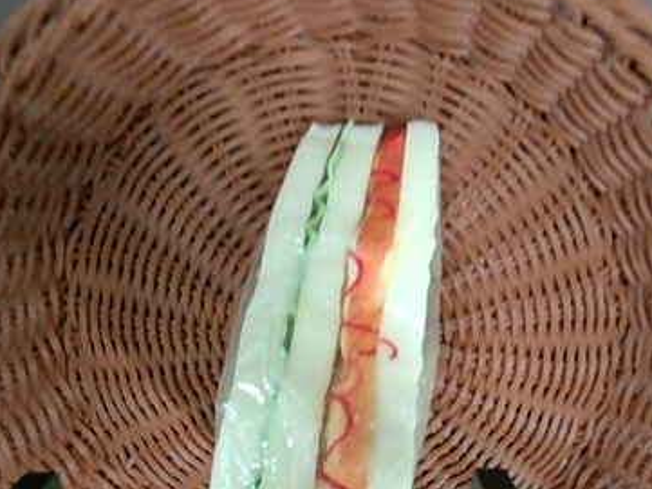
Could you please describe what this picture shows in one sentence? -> A clear-wrapped item that looks like a sandwich, with green and orange-red layers between white ones, lies in a brown woven basket.
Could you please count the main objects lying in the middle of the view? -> There is one main object.
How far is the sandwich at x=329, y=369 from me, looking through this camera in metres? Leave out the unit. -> 0.188
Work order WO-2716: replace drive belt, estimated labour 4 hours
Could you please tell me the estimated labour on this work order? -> 4 hours
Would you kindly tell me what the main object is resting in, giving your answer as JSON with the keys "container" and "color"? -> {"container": "woven basket", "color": "brown"}
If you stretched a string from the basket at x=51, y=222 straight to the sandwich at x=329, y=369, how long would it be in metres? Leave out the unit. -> 0.140
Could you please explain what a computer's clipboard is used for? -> It temporarily holds copied or cut data so that it can be pasted elsewhere.
